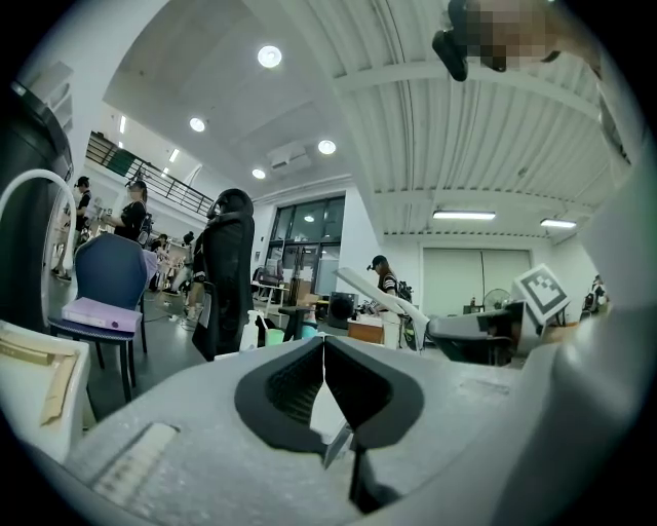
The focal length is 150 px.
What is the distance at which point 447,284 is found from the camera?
328.4cm

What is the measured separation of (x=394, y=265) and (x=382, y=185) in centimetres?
220.3

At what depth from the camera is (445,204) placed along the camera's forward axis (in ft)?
7.799

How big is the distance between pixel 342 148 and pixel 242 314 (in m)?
1.857

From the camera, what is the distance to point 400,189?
2.329 m

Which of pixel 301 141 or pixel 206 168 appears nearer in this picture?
pixel 301 141

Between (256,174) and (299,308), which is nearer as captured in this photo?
(299,308)

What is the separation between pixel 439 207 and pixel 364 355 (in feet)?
11.218

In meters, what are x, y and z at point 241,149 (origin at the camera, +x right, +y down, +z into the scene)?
(-2.616, -3.522, 3.938)

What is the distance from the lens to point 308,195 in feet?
17.737

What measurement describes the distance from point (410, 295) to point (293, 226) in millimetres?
5139

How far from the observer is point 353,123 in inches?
50.65

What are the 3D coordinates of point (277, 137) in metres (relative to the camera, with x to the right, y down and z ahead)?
(-1.315, -3.474, 3.579)

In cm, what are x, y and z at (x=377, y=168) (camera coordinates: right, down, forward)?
(77.0, -134.3, 201.1)

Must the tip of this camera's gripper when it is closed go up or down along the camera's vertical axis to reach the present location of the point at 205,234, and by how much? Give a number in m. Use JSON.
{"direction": "up", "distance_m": 0.193}

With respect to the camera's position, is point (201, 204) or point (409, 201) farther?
point (201, 204)

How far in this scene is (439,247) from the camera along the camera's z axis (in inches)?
136.62

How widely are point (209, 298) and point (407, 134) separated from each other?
91.87 inches

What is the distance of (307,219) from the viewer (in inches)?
223.48

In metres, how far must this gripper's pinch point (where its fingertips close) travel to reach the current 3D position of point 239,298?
0.602

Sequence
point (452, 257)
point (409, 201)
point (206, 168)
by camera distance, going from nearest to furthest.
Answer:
point (409, 201), point (452, 257), point (206, 168)

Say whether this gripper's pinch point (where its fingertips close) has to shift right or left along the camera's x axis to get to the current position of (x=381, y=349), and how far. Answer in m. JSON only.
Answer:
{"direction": "right", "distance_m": 0.026}

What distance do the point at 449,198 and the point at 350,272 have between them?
114.64 inches

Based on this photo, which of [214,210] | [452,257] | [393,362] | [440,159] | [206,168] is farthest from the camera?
[206,168]

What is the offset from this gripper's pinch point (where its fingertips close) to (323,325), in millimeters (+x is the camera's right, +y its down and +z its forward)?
(-25, 1457, 3352)

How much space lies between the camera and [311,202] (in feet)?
19.002

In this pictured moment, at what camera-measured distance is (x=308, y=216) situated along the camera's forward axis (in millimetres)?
5700
